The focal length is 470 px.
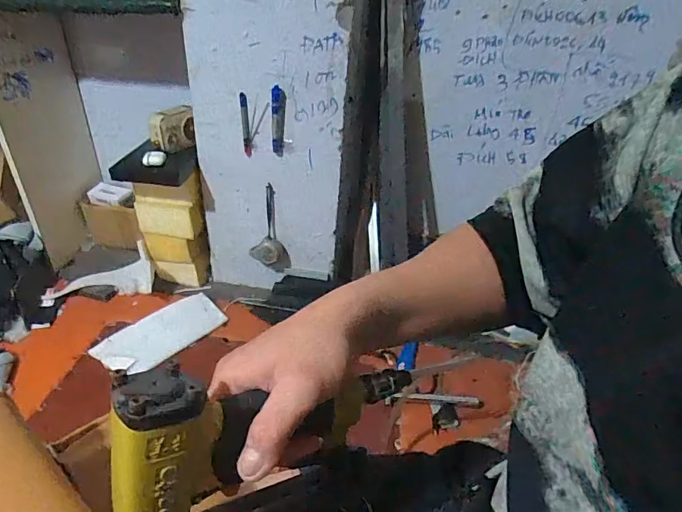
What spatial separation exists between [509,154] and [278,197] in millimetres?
556

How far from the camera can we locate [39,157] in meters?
1.169

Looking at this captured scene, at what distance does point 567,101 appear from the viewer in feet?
3.675

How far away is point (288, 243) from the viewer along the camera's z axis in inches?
43.01

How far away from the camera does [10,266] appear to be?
103.1 centimetres

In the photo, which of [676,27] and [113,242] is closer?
[676,27]

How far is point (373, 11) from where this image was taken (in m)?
1.080

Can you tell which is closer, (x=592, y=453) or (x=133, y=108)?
(x=592, y=453)

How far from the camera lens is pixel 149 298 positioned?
109.4 cm

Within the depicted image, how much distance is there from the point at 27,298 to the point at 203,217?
47.8cm

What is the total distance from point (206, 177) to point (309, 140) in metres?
0.248

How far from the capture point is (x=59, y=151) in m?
1.191

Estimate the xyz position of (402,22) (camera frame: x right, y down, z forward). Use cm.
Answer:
(12.3, -51.1, 107.8)

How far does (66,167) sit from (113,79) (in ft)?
1.006

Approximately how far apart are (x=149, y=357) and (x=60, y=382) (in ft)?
0.655

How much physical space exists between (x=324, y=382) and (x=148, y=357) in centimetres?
78.2

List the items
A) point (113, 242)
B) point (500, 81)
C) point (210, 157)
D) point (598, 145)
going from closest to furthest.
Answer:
point (598, 145), point (210, 157), point (500, 81), point (113, 242)

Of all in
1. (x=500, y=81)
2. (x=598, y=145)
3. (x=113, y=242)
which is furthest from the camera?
(x=113, y=242)

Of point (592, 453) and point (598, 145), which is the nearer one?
point (592, 453)

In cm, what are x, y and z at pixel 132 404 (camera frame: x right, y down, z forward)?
(-10.4, 7.4, 21.6)

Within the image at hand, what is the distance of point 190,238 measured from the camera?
3.486 feet

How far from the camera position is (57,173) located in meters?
1.248

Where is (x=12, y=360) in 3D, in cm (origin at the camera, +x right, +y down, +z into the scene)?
(-70.2, 22.4, 89.3)
